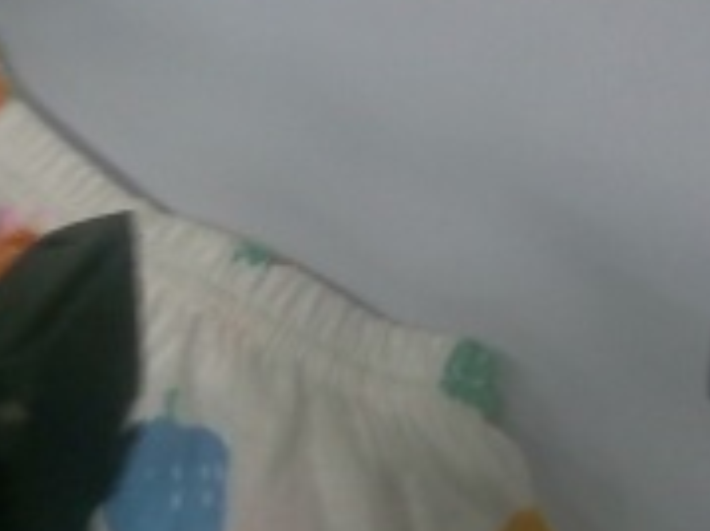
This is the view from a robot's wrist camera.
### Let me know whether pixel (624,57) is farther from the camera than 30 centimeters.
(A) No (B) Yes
(A) No

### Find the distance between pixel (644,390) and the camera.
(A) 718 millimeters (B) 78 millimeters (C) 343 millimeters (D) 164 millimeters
(D) 164 millimeters

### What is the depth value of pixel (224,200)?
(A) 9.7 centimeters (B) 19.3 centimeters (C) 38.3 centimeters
(B) 19.3 centimeters

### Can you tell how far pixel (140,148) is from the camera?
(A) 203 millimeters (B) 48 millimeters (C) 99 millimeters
(A) 203 millimeters

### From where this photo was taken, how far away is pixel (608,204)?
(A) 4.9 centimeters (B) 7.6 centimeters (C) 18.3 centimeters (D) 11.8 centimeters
(C) 18.3 centimeters

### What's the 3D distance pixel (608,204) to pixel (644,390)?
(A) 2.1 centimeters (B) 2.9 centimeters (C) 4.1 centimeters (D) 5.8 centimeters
(C) 4.1 centimeters

